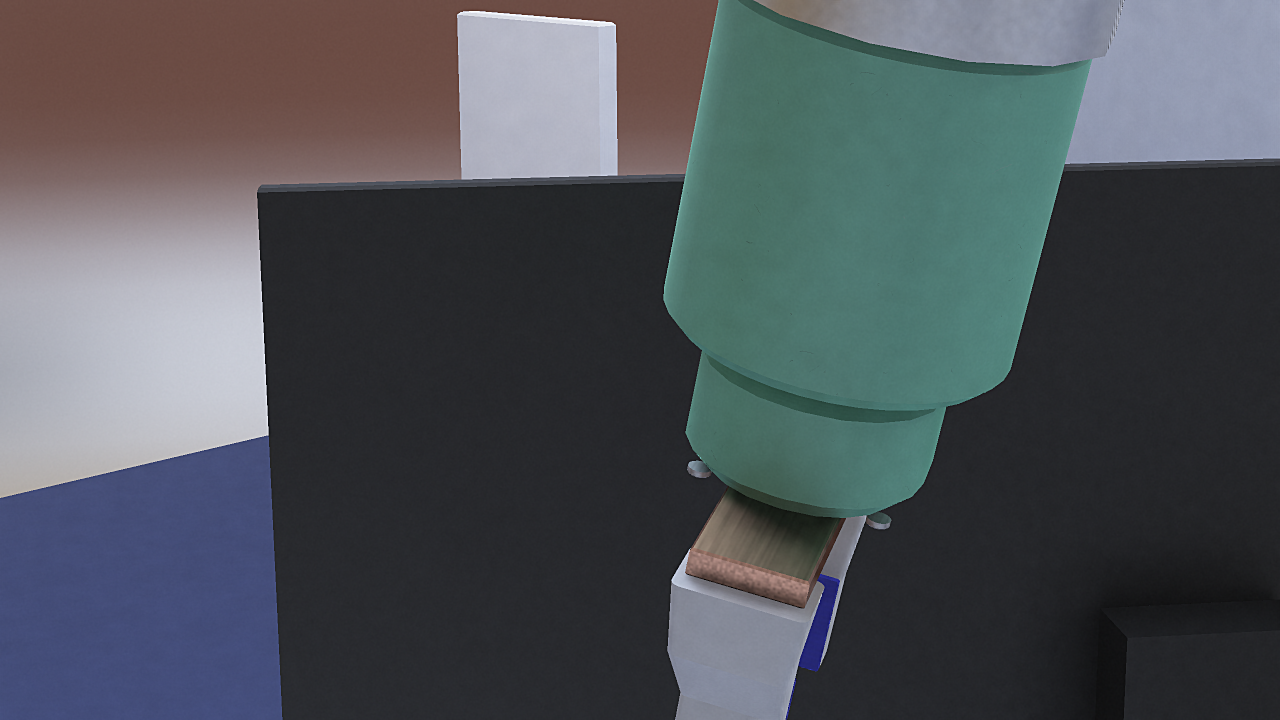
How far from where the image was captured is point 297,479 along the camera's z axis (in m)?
0.628

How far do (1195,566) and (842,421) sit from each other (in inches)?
10.65

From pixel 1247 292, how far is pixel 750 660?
0.918ft

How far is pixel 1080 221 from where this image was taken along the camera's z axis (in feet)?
2.091

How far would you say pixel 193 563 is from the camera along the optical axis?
443.2 cm

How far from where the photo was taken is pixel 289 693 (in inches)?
25.30

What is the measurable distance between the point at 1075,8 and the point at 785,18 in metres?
0.051

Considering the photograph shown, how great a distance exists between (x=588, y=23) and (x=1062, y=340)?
2.449 metres

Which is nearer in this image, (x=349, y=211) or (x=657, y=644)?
(x=349, y=211)

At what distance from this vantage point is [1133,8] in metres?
4.567

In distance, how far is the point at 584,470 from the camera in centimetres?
63.7

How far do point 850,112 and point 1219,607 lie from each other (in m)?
0.316

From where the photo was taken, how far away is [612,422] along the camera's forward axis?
63.5cm

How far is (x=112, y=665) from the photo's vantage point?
3.901 metres

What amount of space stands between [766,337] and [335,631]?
0.257m

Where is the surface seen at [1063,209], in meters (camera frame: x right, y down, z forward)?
(0.119, -0.042, 0.636)

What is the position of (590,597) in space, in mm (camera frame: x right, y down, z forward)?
(-14, 68, 646)

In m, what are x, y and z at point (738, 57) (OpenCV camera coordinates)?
(0.018, -0.056, 0.415)

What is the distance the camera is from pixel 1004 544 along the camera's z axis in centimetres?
65.7

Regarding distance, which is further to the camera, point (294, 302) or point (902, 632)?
point (902, 632)
